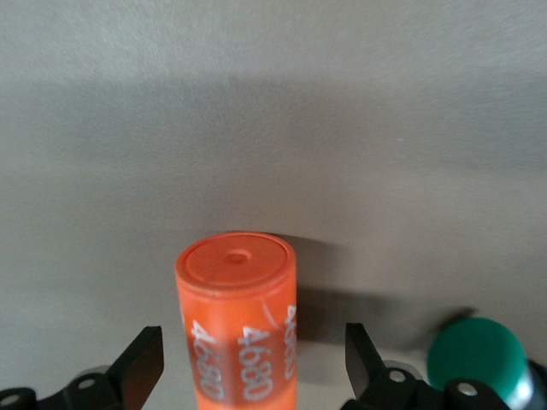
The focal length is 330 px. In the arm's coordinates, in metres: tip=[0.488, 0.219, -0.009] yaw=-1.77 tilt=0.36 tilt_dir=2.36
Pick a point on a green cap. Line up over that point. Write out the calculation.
Green cap: pixel (477, 349)
Where the gripper would land: (255, 333)
Error right in the picture ≈ 0.094 m
Error up in the picture ≈ 0.018 m (measured in the arm's xy plane; from this camera angle, the point appears below the landing spot)
Picture right, in the arm's axes = (cos(yaw), sin(yaw)) = (cos(-1.77), sin(-1.77)) = (-0.198, -0.980)
Picture up, in the arm's axes = (-sin(yaw), cos(yaw)) = (0.980, -0.198)
Move = error right · picture right + error up · picture up = 0.094 · (-0.198, -0.980) + 0.018 · (0.980, -0.198) = (-0.001, -0.096) m
Target = tip + move = (0.488, 0.219) + (-0.001, -0.096) = (0.487, 0.123) m
Distance to move = √((-0.001)² + (-0.096)²) = 0.096 m
Lined up before the move (within 0.02 m)? 0.096 ≥ 0.02, so no
